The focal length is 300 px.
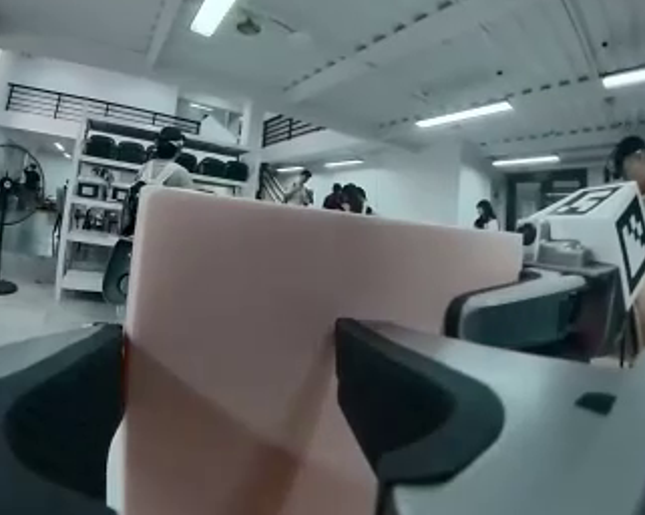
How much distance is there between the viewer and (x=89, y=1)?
4.955 feet

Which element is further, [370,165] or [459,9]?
[370,165]

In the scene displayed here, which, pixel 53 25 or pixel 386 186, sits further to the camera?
pixel 386 186

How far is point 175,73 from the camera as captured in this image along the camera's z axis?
9.421ft

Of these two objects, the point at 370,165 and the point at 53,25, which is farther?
the point at 370,165

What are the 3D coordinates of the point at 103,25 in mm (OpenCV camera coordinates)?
(-2109, -2300, 1904)

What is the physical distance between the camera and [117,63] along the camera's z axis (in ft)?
7.958

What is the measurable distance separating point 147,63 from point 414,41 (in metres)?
2.852

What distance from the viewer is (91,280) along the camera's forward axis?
2.528m

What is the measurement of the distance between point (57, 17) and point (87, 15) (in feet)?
1.232

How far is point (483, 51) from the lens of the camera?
2.565 metres

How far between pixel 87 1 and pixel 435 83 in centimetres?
392.2

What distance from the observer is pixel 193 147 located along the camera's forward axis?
3.071 metres

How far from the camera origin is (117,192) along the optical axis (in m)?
2.495

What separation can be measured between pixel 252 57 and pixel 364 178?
317.2cm

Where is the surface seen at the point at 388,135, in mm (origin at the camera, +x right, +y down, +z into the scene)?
(1156, -1931, 4814)

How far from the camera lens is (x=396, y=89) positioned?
3558 millimetres

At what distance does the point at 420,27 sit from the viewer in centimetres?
219.1

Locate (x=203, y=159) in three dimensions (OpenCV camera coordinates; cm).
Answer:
(-125.6, -103.5, 296.1)

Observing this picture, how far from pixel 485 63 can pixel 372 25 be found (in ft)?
4.530

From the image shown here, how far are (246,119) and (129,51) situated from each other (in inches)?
68.23
